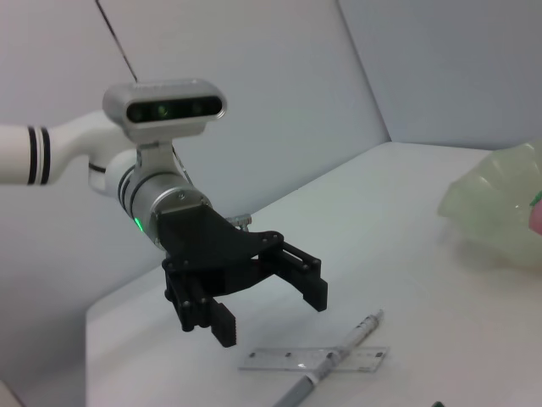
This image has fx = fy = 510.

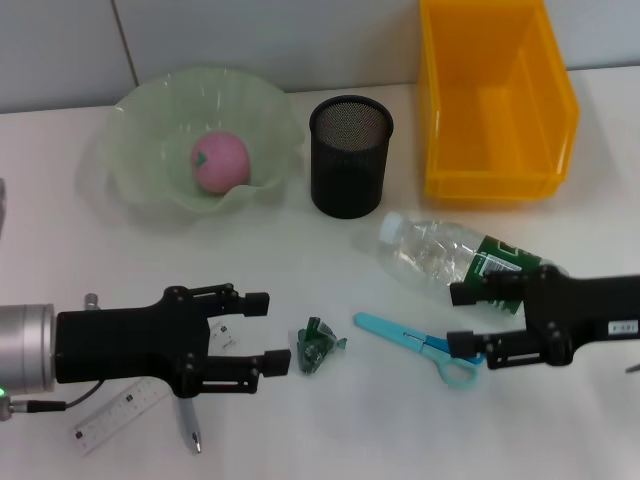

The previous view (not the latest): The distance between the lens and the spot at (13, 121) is 0.747 m.
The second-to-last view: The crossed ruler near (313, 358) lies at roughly 0.450 m from the camera.
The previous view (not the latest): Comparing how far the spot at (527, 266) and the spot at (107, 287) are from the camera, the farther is the spot at (107, 287).
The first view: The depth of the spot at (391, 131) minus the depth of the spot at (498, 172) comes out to 0.385 m.
